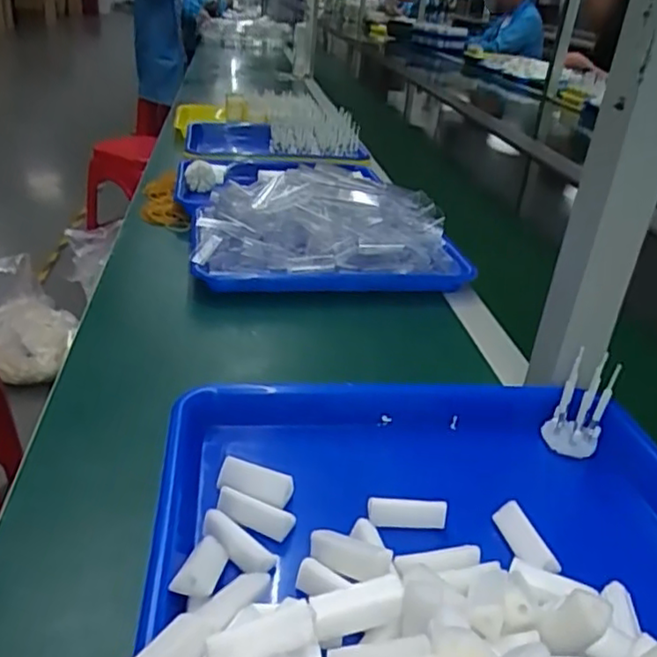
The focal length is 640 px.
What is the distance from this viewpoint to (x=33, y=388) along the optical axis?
1790mm

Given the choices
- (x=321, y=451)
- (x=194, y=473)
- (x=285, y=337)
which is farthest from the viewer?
(x=285, y=337)

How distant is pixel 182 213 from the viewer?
2.989 ft

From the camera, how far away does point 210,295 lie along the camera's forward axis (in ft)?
2.35

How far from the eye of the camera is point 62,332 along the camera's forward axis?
188.9cm

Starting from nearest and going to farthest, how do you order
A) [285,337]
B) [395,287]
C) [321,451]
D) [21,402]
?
[321,451], [285,337], [395,287], [21,402]

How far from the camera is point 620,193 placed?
452 millimetres

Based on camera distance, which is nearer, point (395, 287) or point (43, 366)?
point (395, 287)

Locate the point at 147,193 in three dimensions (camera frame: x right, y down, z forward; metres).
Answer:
(-0.289, -0.216, 1.019)

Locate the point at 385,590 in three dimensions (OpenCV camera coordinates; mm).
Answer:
(28, 127, 310)

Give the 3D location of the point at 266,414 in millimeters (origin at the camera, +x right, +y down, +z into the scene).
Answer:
(-45, 62, 463)

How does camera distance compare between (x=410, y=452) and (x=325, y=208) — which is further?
(x=325, y=208)

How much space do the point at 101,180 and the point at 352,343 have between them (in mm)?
2225

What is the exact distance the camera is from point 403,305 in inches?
29.50

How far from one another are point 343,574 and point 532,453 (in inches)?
8.44

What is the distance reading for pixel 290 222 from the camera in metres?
0.78

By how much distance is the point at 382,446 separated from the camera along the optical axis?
0.48 meters

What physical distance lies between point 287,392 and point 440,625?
9.01 inches

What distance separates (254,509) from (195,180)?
765 millimetres

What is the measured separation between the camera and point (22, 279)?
1.76m

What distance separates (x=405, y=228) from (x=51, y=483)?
51.3cm

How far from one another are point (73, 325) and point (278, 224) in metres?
1.37

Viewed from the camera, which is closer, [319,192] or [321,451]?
[321,451]
